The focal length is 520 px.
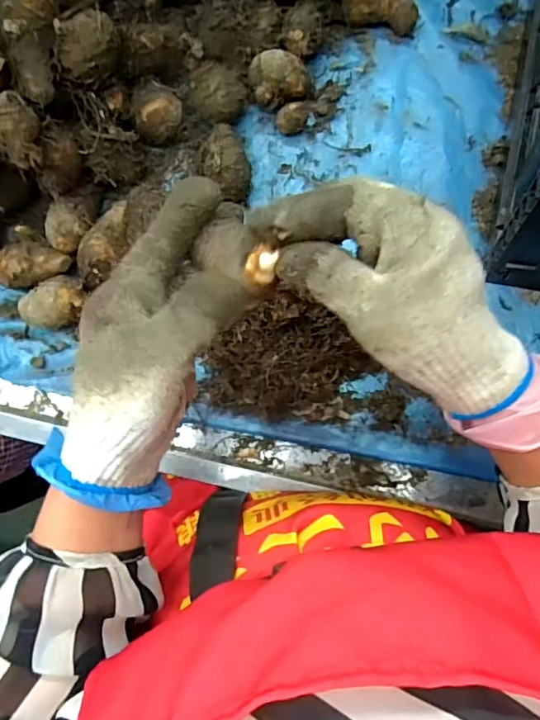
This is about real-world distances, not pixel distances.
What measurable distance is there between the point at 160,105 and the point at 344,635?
419mm

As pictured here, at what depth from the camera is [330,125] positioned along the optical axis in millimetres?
464

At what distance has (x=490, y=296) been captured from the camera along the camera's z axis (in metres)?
0.44

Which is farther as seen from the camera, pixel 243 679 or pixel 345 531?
pixel 345 531

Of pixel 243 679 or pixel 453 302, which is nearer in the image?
pixel 243 679

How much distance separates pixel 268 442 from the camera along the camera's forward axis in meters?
0.45

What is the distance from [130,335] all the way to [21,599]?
0.15m

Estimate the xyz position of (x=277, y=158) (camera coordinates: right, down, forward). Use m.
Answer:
(0.006, -0.182, 0.467)

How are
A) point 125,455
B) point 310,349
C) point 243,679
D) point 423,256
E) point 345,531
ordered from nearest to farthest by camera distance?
point 243,679 → point 423,256 → point 125,455 → point 345,531 → point 310,349

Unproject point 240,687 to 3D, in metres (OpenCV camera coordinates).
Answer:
(-0.011, 0.118, 0.186)

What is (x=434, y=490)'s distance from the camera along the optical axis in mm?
440

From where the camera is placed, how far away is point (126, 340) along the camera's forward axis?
0.869ft

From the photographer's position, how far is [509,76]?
447mm

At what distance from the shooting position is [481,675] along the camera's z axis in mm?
169

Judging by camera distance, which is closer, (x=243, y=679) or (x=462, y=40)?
(x=243, y=679)

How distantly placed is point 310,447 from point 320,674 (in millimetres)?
274

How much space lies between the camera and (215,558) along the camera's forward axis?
32.8cm

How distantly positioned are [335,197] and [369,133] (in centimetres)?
25.9

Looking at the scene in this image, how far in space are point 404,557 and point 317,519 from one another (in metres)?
0.11

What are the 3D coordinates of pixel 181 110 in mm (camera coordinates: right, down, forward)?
(-77, -218, 451)

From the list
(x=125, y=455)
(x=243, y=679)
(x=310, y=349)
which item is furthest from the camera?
(x=310, y=349)

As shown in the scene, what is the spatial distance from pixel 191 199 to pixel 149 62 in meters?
0.23

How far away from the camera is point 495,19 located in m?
0.46
